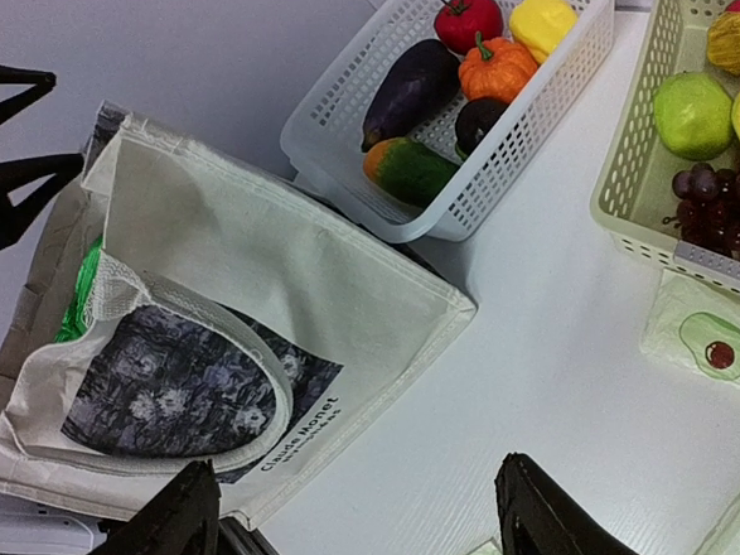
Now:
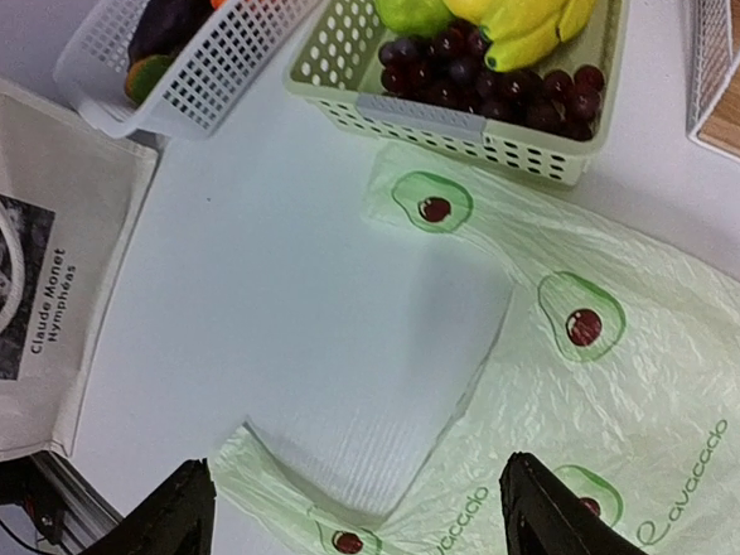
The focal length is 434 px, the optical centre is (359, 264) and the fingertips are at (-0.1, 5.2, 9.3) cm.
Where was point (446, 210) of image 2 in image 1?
[731, 357]
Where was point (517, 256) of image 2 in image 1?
out of view
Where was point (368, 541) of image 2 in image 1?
out of view
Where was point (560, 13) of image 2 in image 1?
out of view
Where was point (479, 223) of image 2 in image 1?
out of view
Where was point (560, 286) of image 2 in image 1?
out of view
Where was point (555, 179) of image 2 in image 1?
out of view
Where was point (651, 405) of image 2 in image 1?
out of view
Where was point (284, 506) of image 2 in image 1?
out of view
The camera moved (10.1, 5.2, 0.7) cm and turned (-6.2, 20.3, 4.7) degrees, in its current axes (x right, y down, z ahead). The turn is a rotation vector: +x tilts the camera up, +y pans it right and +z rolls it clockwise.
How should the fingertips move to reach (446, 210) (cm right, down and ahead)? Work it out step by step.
In image 1: (731, 357)
Lens distortion: too large to triangulate
Estimated depth ≈ 27.4 cm
Right of the camera ≈ 5.7 cm
Down from the camera ≈ -3.5 cm
From the fingertips = (right, down, depth) - fingertips = (5.7, -3.5, 27.4) - (-0.1, 5.2, 9.3) = (5.8, -8.7, 18.1) cm
Between the fingers? no
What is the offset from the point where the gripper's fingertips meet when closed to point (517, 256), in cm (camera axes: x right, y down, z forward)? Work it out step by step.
In image 1: out of view, so can't triangulate
Estimated depth ≈ 24.7 cm
Right of the camera ≈ 9.4 cm
Down from the camera ≈ -0.5 cm
From the fingertips = (right, down, depth) - fingertips = (9.4, -0.5, 24.7) - (-0.1, 5.2, 9.3) = (9.5, -5.7, 15.4) cm
Between the fingers? no
